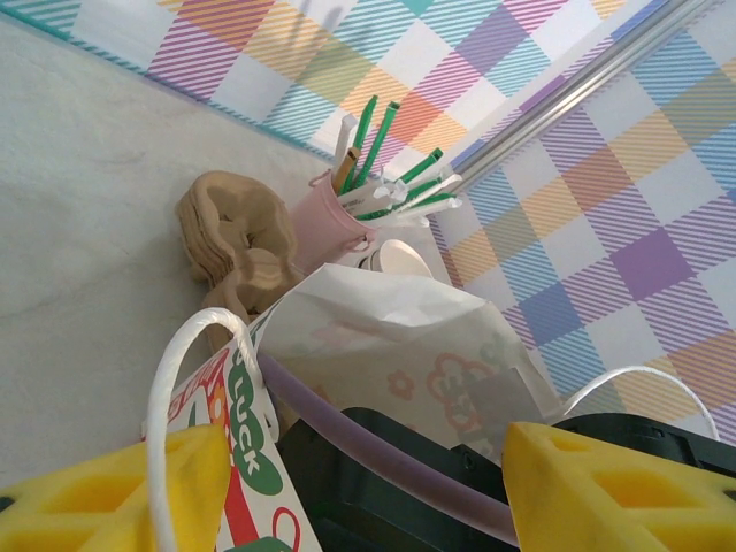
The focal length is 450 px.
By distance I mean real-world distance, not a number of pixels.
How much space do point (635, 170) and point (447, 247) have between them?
14.56 inches

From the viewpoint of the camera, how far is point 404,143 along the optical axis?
0.835 meters

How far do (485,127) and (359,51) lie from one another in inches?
12.86

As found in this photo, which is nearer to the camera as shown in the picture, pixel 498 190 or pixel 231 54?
pixel 231 54

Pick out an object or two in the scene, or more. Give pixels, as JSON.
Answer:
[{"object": "white bag handle", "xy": [160, 438]}]

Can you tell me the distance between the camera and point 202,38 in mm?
565

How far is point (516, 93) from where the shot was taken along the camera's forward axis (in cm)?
80.3

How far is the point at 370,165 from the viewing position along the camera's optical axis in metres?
0.563

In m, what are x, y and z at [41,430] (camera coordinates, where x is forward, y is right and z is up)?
(0.309, -0.221, -0.106)

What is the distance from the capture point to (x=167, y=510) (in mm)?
65

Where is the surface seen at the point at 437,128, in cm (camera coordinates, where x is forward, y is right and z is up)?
(82.6, 13.9, 27.4)

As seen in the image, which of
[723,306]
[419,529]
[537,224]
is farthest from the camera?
[537,224]

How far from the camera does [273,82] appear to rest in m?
0.647

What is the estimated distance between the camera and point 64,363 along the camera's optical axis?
0.340 metres

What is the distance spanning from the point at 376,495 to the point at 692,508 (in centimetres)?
9.7

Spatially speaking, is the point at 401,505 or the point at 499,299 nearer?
the point at 401,505

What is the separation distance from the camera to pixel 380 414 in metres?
0.162

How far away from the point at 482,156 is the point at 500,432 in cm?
76.7
